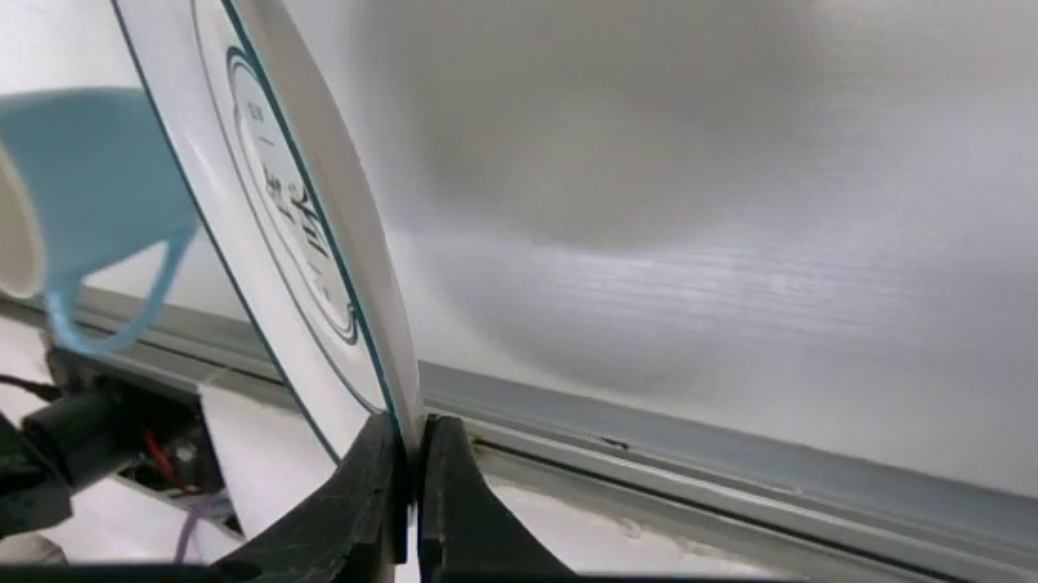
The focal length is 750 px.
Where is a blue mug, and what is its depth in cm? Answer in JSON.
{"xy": [65, 183], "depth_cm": 29.1}
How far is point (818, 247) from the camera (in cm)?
21.2
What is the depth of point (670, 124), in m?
0.224
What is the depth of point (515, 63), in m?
0.245
